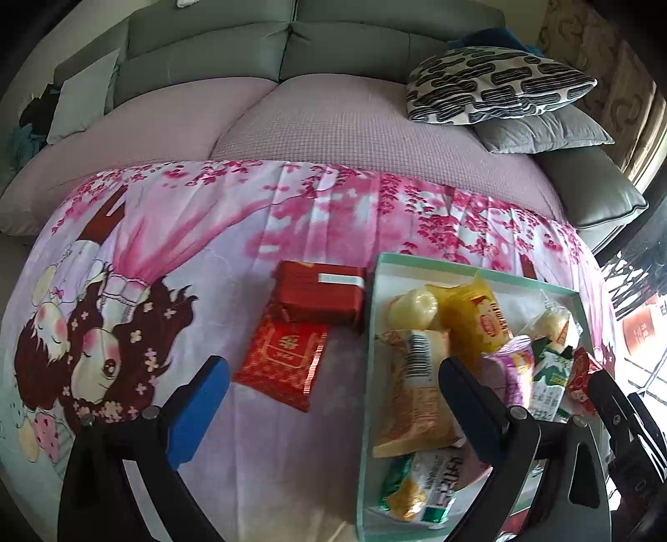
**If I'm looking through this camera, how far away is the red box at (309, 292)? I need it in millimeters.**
185 millimeters

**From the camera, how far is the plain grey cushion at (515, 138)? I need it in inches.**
13.9 inches

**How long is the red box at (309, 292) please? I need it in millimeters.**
68 millimeters

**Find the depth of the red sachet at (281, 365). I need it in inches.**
7.0 inches

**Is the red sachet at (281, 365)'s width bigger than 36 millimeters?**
yes

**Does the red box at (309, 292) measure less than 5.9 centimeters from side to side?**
yes

